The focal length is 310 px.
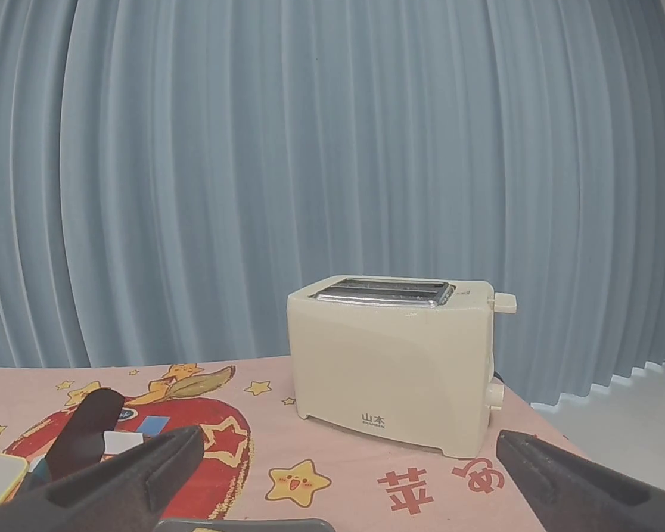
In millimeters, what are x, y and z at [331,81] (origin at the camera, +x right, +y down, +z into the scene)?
(-11, -597, 924)

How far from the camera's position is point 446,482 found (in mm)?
241

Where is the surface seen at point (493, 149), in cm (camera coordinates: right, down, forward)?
(58.0, -43.4, 101.2)

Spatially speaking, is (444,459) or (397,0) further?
(397,0)

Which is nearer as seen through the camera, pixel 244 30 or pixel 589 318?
pixel 244 30

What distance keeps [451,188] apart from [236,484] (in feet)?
3.418

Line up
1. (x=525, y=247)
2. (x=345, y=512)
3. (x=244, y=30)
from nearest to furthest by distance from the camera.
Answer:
(x=345, y=512)
(x=244, y=30)
(x=525, y=247)

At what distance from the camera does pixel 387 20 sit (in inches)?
35.23

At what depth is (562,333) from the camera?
119.2 centimetres

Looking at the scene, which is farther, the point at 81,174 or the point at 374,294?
the point at 81,174

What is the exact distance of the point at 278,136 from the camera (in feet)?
3.095

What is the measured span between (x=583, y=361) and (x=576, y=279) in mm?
485

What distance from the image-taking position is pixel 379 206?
1020mm

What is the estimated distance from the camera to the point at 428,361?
0.269 metres

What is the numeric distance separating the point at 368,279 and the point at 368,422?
0.586 ft

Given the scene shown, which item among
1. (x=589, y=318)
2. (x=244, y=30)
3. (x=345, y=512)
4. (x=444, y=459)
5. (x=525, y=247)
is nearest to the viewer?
(x=345, y=512)

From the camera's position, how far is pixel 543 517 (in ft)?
0.197

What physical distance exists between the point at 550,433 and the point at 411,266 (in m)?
0.805

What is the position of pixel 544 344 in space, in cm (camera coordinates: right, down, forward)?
(95.4, 34.7, 118.9)

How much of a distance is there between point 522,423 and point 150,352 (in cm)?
114.5

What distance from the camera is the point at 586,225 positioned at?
1.096m

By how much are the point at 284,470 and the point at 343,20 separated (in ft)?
3.952

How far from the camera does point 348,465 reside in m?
0.281
